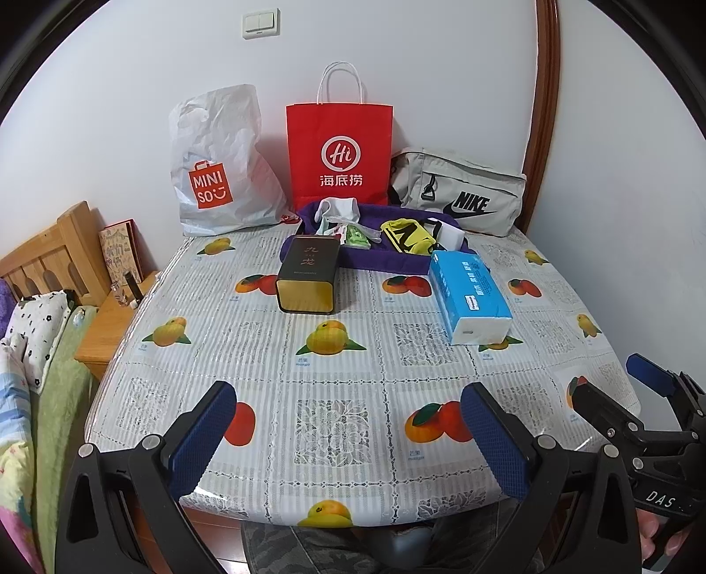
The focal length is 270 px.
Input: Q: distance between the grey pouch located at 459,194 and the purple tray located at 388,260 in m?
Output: 0.281
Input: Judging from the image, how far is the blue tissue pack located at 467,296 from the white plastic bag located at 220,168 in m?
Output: 0.491
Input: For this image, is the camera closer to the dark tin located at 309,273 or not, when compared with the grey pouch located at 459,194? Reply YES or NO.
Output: YES.
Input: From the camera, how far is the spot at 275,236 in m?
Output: 0.557
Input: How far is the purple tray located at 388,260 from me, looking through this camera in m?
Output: 0.460
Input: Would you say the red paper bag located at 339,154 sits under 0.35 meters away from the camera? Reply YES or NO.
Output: NO.
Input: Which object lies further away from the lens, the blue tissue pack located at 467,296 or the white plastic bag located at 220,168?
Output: white plastic bag
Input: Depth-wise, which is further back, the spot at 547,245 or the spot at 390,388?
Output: spot at 547,245
